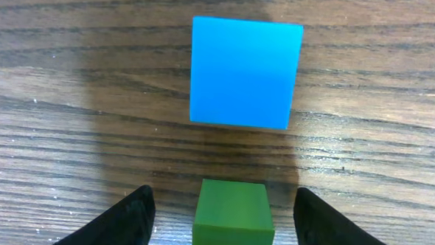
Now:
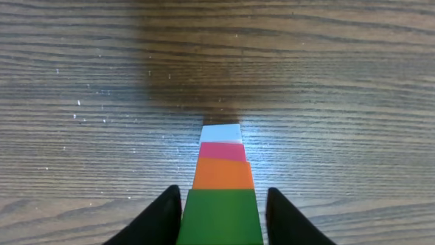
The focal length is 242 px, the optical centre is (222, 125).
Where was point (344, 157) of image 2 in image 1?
out of view
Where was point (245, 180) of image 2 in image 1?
moved
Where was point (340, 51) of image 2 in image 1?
[406, 216]
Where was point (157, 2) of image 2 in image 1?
[142, 138]
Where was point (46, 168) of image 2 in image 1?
out of view
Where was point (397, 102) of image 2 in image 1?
out of view
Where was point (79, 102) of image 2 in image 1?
out of view
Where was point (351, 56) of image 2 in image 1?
[420, 224]
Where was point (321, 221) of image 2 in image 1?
out of view
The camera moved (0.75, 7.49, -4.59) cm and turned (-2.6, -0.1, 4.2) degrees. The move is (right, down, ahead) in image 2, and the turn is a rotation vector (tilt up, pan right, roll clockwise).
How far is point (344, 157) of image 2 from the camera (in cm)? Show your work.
Match in image 1: out of view, so can't triangulate
Depth ≈ 17.6 cm
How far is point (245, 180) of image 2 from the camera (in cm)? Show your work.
Match in image 1: it moved, so can't triangulate
Depth ≈ 9.9 cm
